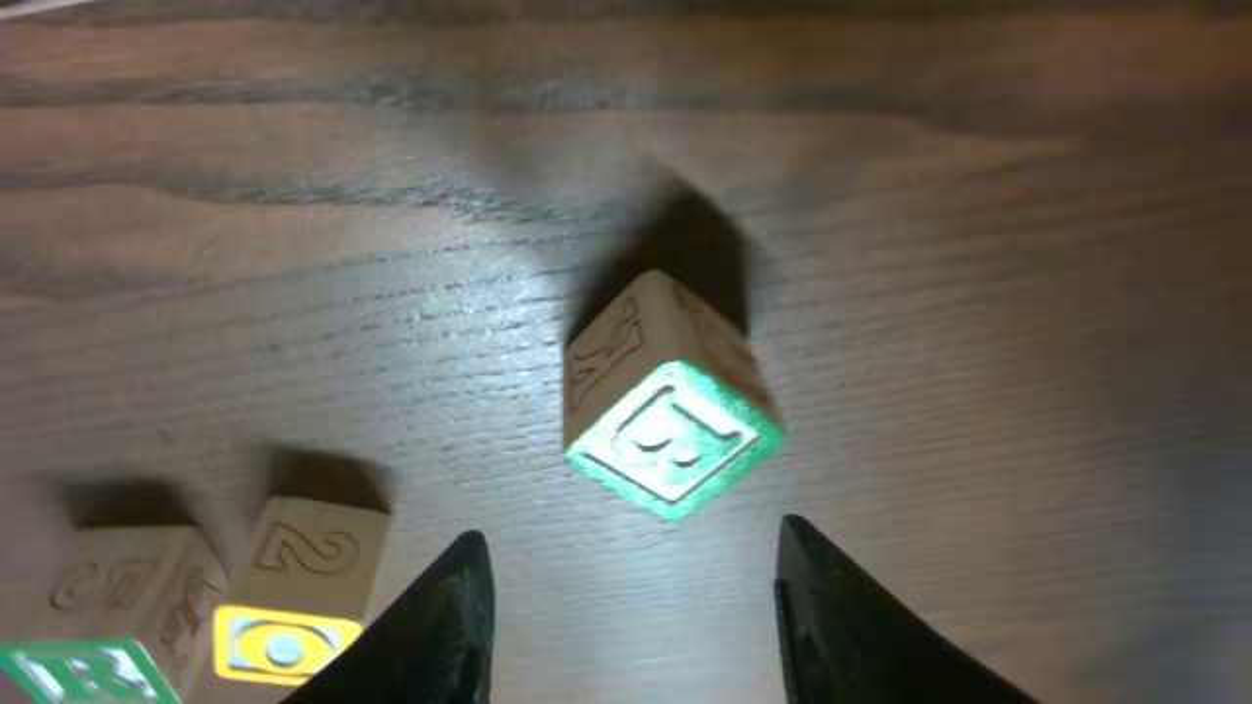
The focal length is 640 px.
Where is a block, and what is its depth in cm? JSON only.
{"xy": [671, 413], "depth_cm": 10.6}
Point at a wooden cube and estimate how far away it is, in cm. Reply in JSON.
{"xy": [110, 646], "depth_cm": 13.5}
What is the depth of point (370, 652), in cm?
6.3
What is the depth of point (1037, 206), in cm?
12.4
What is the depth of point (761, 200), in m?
0.120
